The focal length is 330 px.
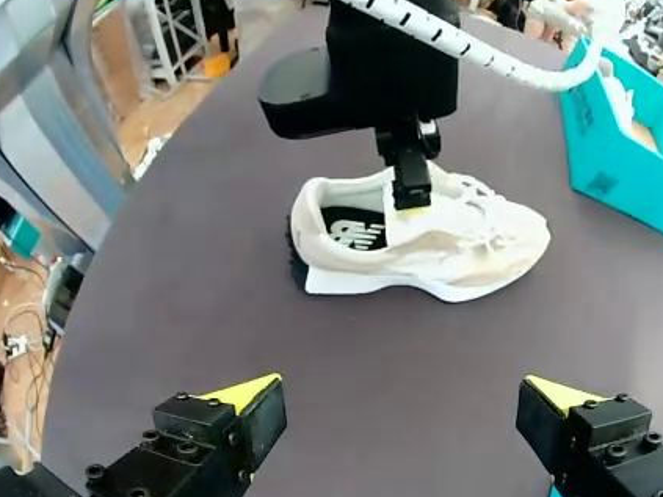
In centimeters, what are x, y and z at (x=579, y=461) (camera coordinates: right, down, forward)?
(5.7, 5.3, 5.0)

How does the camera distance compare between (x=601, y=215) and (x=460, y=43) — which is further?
(x=601, y=215)

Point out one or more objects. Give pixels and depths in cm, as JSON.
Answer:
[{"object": "shoe", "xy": [420, 245], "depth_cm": 27.8}]

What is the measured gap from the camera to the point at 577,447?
5.3 centimetres

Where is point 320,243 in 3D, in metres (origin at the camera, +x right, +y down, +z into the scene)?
(-0.010, -0.004, 0.287)

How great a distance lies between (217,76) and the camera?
1.783m

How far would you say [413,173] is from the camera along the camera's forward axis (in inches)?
6.72

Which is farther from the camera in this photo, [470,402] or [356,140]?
[356,140]

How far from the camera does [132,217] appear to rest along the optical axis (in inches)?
16.43

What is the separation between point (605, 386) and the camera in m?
0.272

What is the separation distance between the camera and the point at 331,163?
1.434 ft

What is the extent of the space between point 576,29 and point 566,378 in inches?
93.83

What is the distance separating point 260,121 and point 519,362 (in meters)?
0.488

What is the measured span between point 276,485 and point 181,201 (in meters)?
0.364

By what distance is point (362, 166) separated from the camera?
0.432 meters

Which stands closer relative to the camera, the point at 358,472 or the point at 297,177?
the point at 358,472

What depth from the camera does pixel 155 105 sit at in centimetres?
172.0

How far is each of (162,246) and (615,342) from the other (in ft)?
1.980
